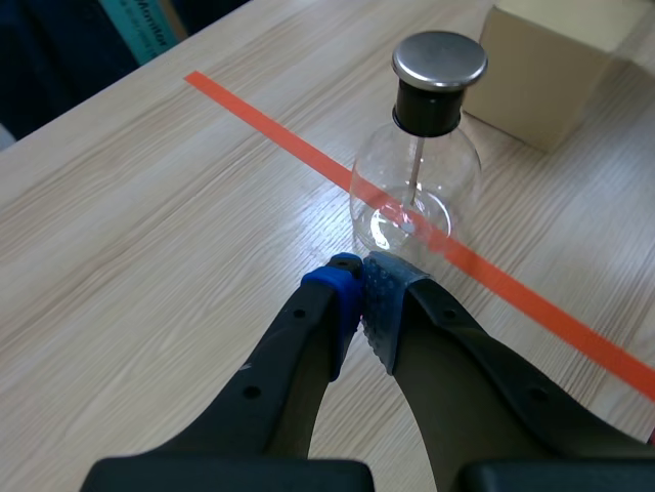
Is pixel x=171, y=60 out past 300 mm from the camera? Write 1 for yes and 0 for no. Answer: 1
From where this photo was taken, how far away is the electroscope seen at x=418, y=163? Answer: 244 mm
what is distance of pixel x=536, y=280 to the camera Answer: 306 mm
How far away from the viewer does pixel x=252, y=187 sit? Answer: 370 mm
